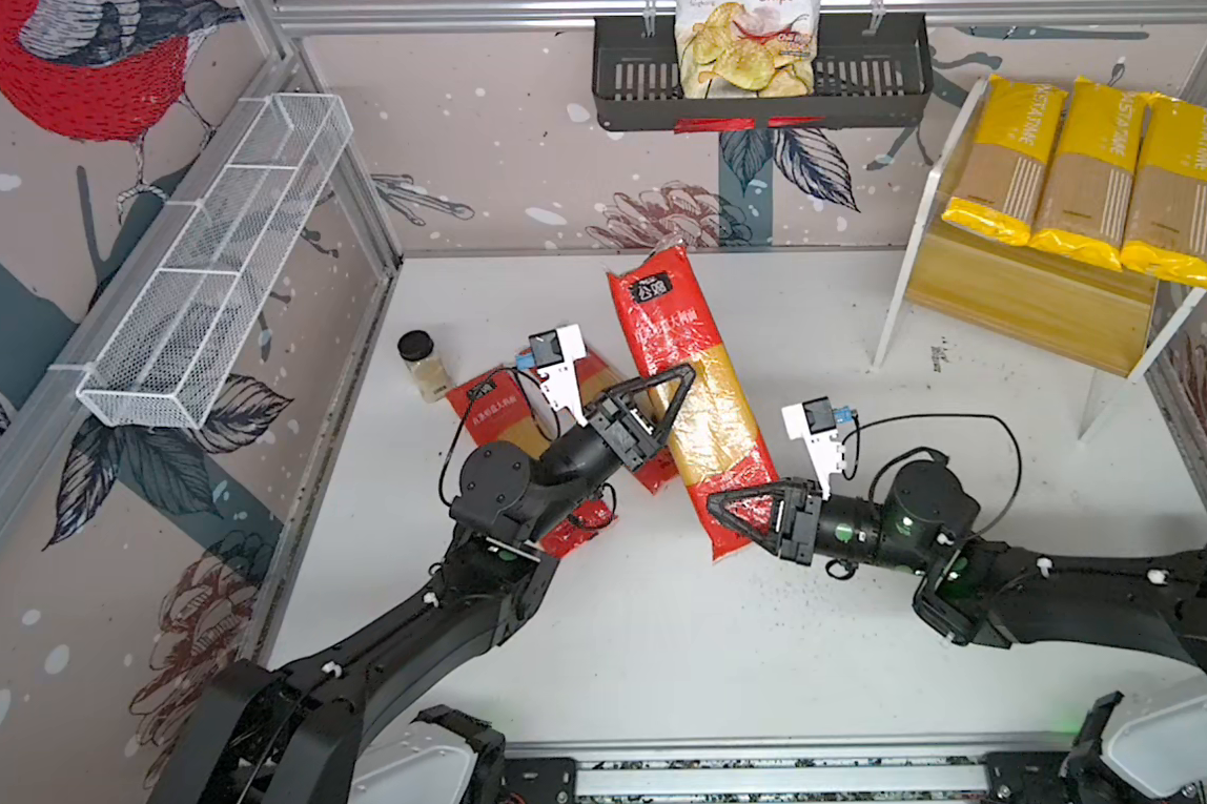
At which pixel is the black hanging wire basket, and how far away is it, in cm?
(875, 70), 96.2 cm
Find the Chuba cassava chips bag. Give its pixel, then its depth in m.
(747, 4), 0.878 m
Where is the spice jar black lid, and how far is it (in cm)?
(414, 346), 100.1 cm
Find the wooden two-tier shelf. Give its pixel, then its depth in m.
(1023, 291), 0.989 m
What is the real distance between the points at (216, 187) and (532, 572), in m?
0.540
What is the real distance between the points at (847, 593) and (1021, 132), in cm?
56.0
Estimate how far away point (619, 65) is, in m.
0.962
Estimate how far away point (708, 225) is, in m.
1.250
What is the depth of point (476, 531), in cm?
58.1
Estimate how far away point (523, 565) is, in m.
0.644
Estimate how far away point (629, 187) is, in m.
1.193
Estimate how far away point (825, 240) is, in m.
1.267
